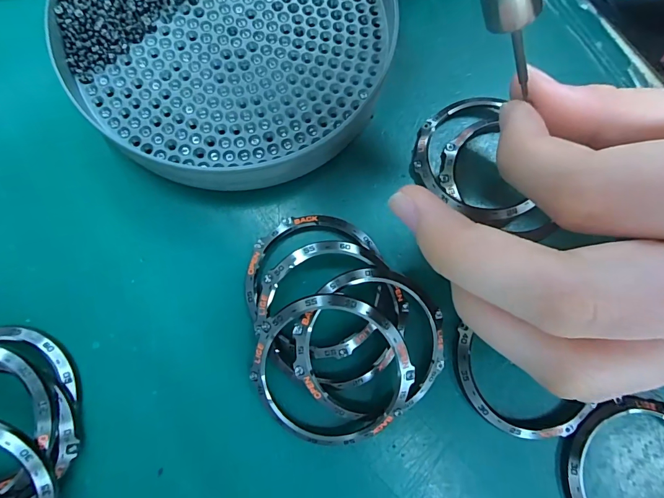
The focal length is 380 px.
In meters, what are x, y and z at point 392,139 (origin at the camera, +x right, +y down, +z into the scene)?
(0.023, -0.041, 0.144)

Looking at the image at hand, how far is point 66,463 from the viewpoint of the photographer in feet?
0.372

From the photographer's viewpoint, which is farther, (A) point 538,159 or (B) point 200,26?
(B) point 200,26

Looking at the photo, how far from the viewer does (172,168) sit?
129 millimetres

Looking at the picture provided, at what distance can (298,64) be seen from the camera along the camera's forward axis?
0.139 meters

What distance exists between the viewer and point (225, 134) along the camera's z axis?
132 millimetres

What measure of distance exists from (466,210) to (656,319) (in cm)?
6.5

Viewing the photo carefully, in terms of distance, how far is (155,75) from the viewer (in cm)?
13.4

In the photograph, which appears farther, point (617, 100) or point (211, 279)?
point (211, 279)

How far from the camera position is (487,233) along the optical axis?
0.291ft

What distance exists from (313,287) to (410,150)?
65 millimetres

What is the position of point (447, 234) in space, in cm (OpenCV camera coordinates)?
(2.7, -0.3, 9.1)

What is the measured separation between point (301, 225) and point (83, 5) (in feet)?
0.343

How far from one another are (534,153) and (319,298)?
68 mm

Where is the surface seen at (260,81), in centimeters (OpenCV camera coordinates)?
(-2.5, -5.9, 13.6)

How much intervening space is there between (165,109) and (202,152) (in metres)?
0.020

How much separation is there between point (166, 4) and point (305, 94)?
0.060 metres

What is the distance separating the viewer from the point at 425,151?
0.138 m

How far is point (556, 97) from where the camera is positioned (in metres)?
0.109

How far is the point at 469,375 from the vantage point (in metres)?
0.123

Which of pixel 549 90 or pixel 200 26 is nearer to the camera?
pixel 549 90
